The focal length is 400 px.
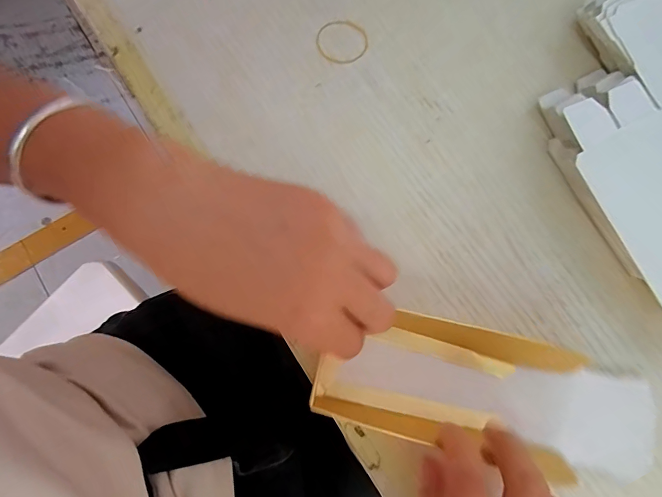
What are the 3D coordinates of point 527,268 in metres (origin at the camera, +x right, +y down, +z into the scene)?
(0.120, 0.012, 0.245)

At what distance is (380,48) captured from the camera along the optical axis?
0.912ft

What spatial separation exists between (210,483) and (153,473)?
0.047m

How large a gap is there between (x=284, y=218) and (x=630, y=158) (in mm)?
211

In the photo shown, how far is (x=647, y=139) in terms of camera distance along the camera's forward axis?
23.9 cm

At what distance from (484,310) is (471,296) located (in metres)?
0.011

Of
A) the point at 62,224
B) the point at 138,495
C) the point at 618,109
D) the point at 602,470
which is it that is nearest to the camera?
the point at 602,470

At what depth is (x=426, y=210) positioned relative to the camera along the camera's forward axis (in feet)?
0.825

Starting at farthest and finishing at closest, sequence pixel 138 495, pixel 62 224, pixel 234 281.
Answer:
pixel 62 224 > pixel 138 495 > pixel 234 281

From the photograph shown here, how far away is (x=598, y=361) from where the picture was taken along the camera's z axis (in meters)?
0.229

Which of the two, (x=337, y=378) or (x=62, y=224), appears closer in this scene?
(x=337, y=378)

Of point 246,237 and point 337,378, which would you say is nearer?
point 246,237

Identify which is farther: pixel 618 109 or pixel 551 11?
pixel 551 11

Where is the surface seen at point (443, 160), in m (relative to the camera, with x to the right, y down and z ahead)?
(0.073, -0.057, 0.261)

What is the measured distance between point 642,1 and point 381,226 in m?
0.217

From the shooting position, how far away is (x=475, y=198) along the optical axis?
255 mm

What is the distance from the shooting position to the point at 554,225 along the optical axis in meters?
0.250

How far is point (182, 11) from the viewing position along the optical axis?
0.283m

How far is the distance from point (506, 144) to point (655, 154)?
0.082 m

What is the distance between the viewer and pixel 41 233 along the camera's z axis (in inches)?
39.55

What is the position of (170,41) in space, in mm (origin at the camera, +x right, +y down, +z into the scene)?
(-111, -143, 278)

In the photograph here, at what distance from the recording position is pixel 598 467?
0.216 metres

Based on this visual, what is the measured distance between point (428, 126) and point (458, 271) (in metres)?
0.097
